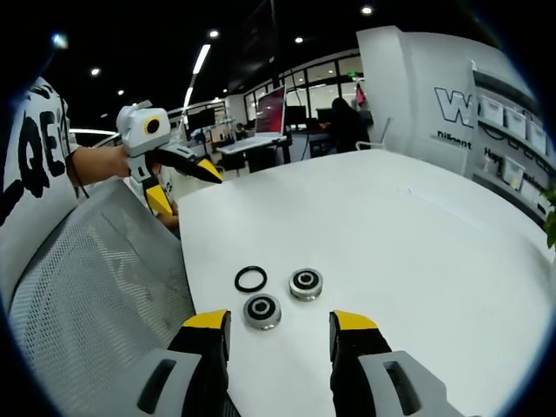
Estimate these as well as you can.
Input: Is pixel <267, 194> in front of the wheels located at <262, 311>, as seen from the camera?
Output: No
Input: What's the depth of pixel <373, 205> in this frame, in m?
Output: 0.389
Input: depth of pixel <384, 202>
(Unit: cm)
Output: 39.5
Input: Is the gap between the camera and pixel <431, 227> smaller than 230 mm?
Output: No
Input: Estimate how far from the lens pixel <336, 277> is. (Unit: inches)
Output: 9.1
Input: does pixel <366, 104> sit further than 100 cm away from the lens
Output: Yes
